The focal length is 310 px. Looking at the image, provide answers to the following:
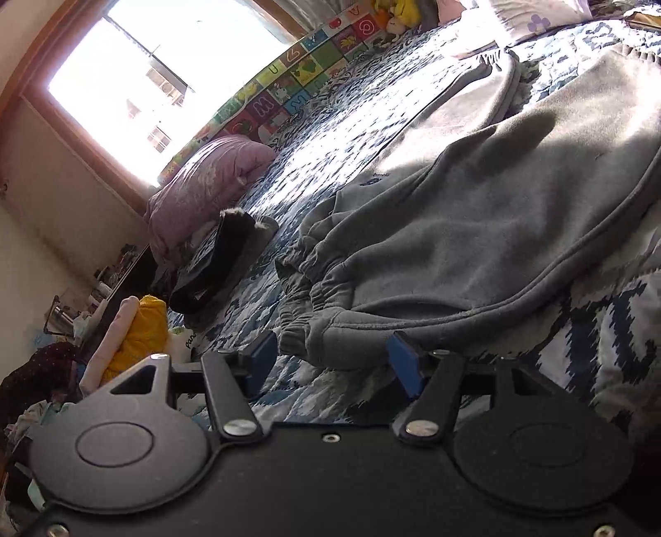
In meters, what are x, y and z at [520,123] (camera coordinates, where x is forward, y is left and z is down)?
(0.218, -0.170, -0.129)

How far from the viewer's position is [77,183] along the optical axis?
4.852ft

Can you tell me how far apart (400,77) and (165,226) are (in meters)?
1.089

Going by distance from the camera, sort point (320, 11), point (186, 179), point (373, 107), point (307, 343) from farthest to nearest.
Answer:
point (320, 11)
point (186, 179)
point (373, 107)
point (307, 343)

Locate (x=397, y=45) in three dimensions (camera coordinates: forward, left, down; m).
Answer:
(1.420, -0.380, -1.280)

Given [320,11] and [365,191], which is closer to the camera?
[365,191]

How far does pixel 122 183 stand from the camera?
1590 millimetres

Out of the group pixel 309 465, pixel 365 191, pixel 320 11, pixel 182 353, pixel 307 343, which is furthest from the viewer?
pixel 320 11

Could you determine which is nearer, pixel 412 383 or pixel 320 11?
pixel 412 383

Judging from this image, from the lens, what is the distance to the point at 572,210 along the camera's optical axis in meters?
0.151

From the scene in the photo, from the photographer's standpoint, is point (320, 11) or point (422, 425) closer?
point (422, 425)

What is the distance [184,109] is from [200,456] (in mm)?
1989

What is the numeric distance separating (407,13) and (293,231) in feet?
5.716

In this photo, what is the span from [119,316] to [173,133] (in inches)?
65.49

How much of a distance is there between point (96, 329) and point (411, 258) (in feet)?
4.411

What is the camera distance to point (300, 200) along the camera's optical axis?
0.585m

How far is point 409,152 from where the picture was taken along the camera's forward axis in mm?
360

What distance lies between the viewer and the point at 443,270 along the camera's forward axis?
0.643ft

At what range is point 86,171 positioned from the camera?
1475mm

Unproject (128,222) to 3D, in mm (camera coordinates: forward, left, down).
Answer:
(1681, 1329, -286)

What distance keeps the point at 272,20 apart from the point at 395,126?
1.654m

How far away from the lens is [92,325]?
3.288ft

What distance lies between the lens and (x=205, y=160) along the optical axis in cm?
123.0
